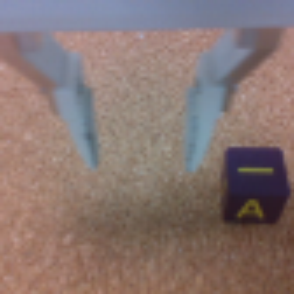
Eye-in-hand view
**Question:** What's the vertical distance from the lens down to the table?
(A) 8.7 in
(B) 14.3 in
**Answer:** (A)

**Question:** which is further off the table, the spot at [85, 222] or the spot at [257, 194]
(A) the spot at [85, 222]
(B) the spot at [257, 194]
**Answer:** (B)

